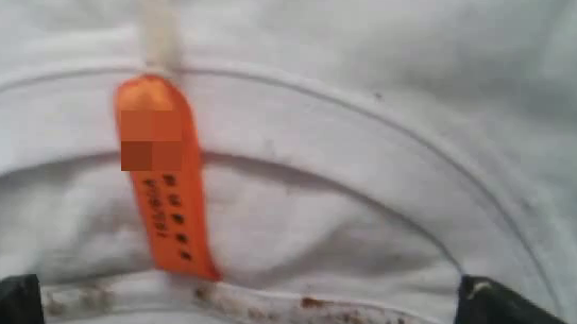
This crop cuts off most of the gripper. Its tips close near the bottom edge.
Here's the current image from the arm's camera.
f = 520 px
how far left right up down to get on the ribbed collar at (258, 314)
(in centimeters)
0.1 centimeters to the right, 0.8 centimeters down
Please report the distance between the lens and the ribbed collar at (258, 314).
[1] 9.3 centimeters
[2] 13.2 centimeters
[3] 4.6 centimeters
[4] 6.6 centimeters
[2] 13.2 centimeters
